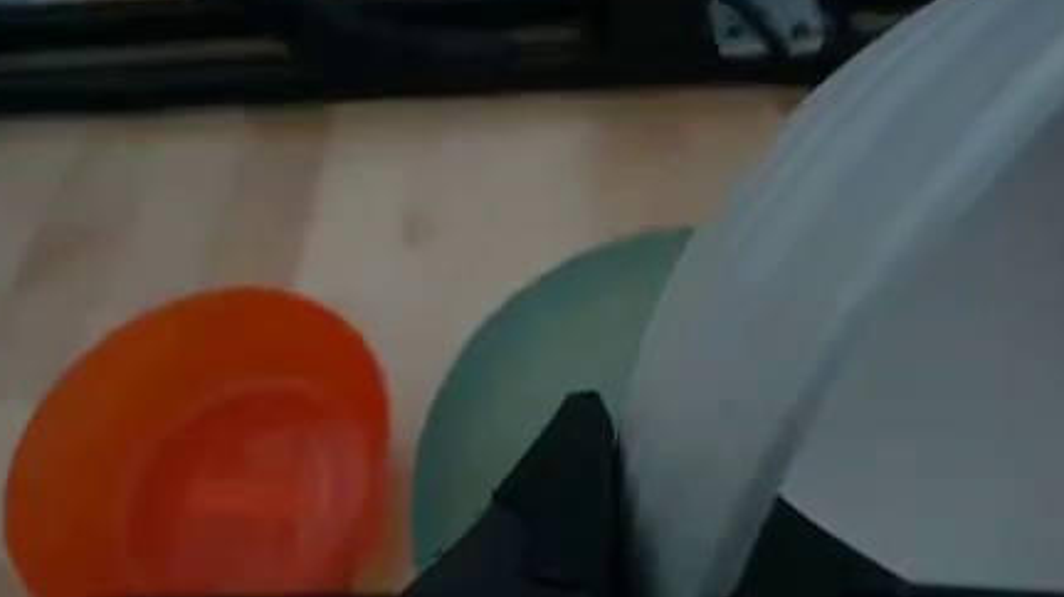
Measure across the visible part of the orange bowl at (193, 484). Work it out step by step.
Actual size ≈ 12.1 cm
Edge pixels: (17, 451), (385, 437)
Size in pixels = sqrt((385 - 17)^2 + (451 - 437)^2) = 368 px
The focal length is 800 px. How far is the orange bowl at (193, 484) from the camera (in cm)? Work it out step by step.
Distance from the camera = focal length * actual size / size in pixels = 800 * 12.1 / 368 = 26.3 cm
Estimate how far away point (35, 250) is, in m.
0.37
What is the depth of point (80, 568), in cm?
25.5
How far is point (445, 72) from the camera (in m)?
0.41
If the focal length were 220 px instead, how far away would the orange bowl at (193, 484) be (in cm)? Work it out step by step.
Distance from the camera = focal length * actual size / size in pixels = 220 * 12.1 / 368 = 7.2 cm
